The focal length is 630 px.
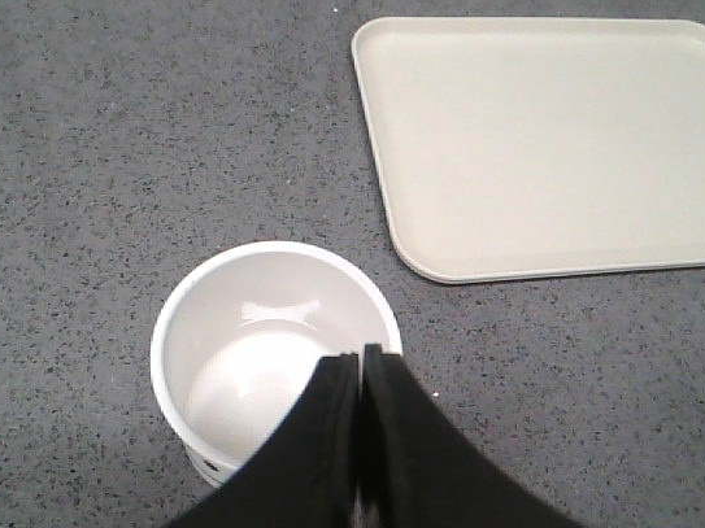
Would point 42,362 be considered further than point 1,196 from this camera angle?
No

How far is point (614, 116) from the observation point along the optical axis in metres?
0.455

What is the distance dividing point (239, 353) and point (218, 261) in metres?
0.072

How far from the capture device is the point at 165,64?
424mm

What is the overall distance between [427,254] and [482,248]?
35mm

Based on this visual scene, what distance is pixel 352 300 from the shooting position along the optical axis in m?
0.271

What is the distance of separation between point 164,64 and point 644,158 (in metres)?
0.332

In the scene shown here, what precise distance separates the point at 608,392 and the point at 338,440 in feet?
0.991

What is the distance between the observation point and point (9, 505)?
0.283 m

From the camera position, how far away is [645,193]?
421mm

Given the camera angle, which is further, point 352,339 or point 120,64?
point 120,64

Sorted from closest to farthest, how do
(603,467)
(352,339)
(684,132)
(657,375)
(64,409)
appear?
(352,339) → (64,409) → (603,467) → (657,375) → (684,132)

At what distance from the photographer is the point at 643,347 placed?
365 mm

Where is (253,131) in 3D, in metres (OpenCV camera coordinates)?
(-0.063, -0.085, 0.405)

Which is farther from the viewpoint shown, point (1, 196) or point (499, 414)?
point (1, 196)

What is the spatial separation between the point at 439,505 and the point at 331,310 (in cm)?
21.8

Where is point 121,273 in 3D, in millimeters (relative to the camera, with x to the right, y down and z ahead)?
(-124, 5, 344)

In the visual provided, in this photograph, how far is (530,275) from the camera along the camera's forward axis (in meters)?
0.364

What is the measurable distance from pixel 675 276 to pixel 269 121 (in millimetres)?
273

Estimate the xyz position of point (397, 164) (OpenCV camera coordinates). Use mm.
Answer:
(29, -64, 406)

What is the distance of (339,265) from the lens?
266mm

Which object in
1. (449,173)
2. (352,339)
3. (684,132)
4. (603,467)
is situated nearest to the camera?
(352,339)

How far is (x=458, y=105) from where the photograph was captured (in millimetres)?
439
